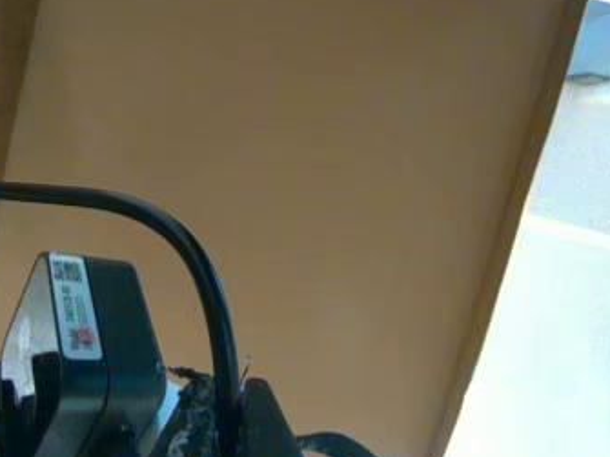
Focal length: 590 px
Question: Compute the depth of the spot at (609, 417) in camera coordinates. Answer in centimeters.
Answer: 243.6 cm.

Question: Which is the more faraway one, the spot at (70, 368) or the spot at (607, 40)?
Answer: The spot at (607, 40).

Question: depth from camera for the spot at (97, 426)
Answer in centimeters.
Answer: 11.8 cm.

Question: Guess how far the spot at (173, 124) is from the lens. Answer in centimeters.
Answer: 88.1 cm.

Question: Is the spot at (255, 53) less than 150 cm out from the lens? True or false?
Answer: True.

